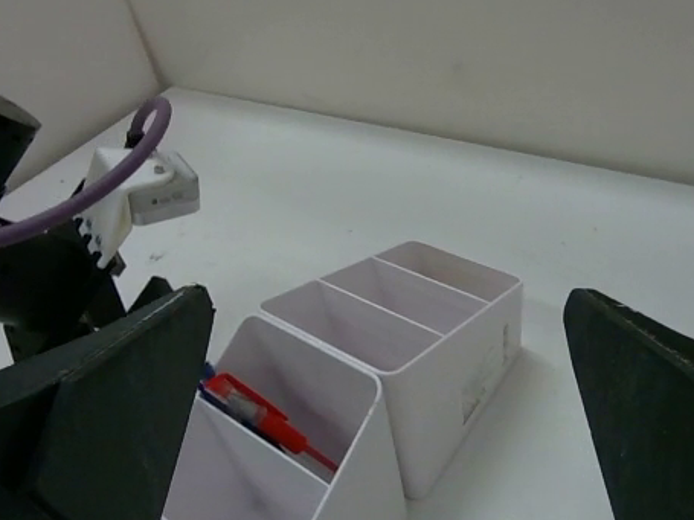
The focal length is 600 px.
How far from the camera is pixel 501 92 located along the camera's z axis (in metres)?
0.593

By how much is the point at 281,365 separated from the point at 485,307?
124 millimetres

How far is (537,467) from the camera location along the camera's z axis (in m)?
0.378

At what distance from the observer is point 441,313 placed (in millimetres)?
388

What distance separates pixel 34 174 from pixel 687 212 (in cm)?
77.4

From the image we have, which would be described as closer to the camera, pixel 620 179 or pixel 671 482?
pixel 671 482

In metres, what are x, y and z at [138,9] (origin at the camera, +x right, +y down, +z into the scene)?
(-0.293, -0.351, 0.835)

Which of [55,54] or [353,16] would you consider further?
[55,54]

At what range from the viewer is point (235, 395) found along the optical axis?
0.319m

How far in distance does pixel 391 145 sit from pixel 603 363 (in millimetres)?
580

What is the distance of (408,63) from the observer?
0.635m

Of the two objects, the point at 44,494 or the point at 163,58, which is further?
the point at 163,58

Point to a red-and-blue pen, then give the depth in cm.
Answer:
(260, 410), 32.3 cm

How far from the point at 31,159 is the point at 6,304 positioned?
53.8 cm

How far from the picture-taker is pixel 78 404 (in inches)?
3.69

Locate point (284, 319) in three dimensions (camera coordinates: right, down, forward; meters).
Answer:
(-0.036, 0.034, 0.359)

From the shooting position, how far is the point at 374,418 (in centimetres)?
28.3

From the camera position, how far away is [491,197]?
22.80 inches
